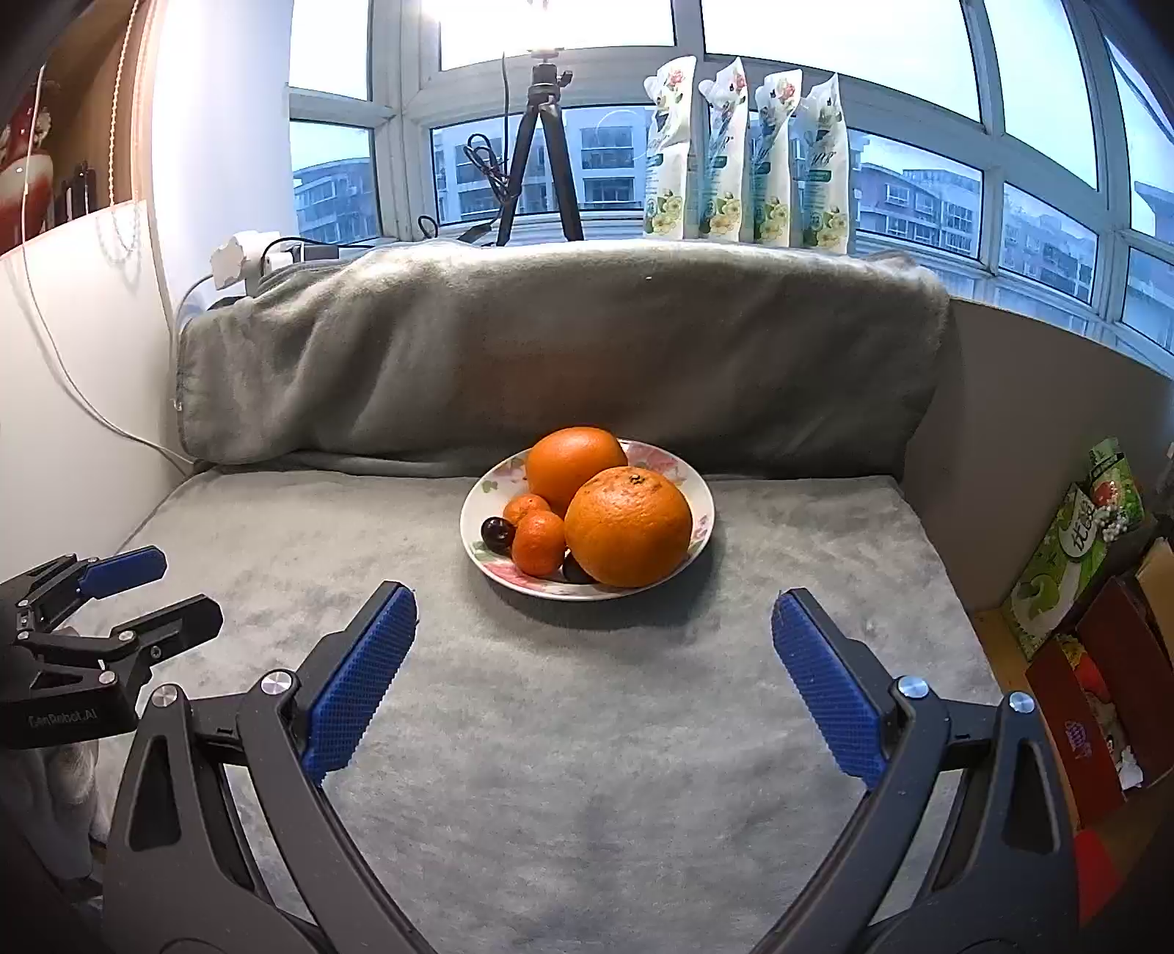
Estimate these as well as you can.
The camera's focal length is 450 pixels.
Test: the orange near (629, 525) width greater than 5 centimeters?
Yes
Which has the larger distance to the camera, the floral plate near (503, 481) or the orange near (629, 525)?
The floral plate
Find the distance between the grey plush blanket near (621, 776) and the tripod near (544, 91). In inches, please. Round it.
21 inches
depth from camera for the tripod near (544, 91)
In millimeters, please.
329 millimeters
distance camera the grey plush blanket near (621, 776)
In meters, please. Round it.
0.18 meters
